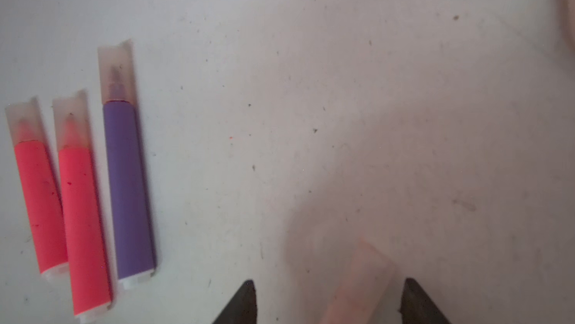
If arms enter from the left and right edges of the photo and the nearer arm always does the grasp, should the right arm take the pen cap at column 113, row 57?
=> no
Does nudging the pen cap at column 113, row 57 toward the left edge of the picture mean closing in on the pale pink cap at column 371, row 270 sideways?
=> no
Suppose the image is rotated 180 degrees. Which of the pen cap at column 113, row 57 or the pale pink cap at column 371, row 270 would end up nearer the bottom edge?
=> the pen cap
